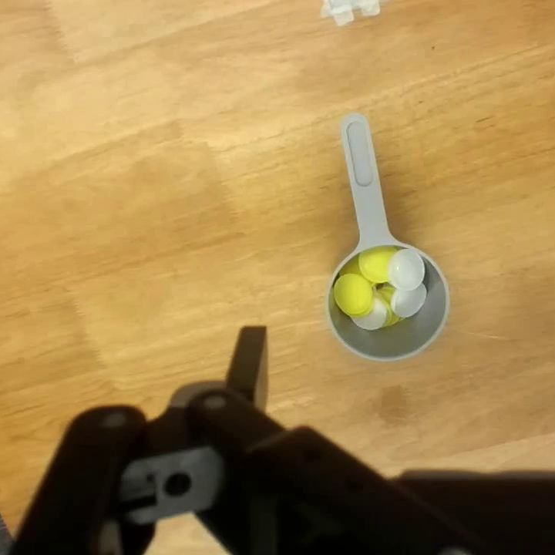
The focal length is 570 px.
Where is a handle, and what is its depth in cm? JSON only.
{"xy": [357, 137], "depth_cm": 36.5}
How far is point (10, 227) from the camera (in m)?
0.446
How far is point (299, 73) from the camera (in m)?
0.405
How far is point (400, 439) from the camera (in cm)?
48.9
